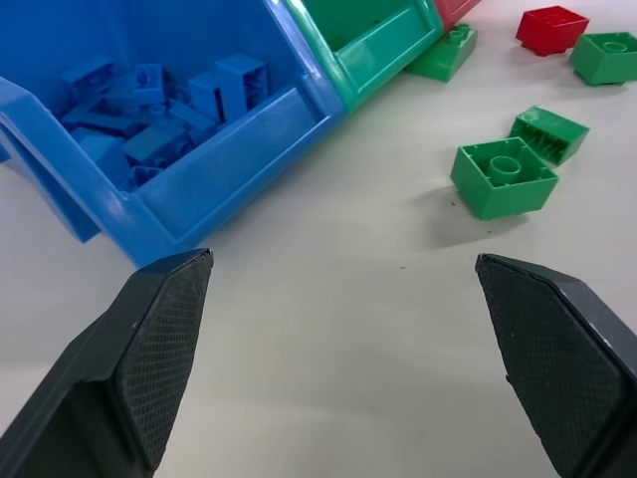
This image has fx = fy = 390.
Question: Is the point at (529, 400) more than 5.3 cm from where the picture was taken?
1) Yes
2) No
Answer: 1

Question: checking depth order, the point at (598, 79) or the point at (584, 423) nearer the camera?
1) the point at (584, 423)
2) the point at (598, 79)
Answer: 1

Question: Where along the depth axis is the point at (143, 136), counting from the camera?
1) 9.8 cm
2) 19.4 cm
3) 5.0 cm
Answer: 2

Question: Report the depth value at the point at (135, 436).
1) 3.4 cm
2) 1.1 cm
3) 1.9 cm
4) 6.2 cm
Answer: 4

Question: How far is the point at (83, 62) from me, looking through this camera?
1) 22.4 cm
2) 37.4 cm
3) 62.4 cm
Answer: 1

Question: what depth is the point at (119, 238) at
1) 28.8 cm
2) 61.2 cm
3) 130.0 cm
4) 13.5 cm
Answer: 4

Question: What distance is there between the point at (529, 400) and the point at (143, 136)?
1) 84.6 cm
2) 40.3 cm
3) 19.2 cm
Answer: 3

